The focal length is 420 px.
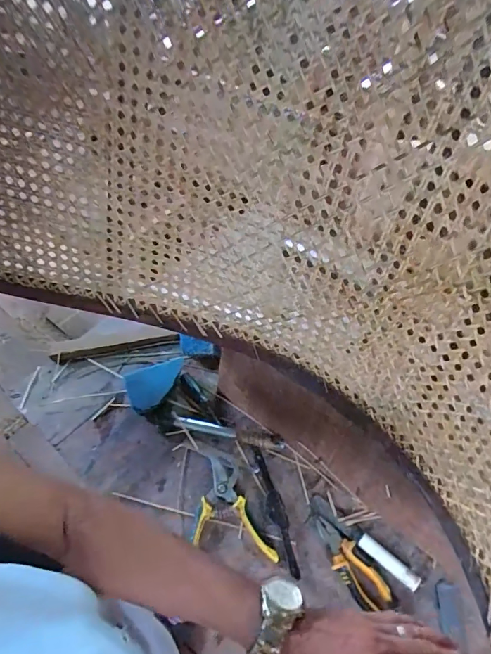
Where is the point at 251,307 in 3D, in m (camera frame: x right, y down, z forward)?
(0.009, -0.028, 0.627)

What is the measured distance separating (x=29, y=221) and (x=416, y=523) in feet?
2.361

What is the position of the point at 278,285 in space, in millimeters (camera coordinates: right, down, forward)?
(46, -58, 585)

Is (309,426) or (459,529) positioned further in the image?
(309,426)

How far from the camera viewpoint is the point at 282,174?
507mm

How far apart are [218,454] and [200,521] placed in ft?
0.397

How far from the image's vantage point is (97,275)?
0.652 metres

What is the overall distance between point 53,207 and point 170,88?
0.235m

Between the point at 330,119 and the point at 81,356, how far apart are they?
663 mm

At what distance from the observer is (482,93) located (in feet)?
1.249

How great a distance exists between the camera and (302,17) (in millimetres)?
415

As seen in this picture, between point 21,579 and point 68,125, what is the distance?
1.641 feet

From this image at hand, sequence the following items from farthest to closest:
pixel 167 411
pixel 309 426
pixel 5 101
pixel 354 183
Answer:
pixel 167 411
pixel 309 426
pixel 5 101
pixel 354 183

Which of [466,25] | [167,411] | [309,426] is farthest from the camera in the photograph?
[167,411]

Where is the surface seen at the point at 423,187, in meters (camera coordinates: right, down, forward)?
(0.182, -0.142, 0.433)

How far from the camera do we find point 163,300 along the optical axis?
66.9 cm

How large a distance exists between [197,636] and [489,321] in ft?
3.802

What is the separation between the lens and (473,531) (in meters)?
0.456

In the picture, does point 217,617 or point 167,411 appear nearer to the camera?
point 217,617

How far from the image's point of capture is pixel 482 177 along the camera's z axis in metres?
0.400

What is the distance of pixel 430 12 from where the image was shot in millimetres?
391

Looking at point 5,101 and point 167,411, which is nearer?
point 5,101

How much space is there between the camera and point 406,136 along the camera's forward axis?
0.426 m
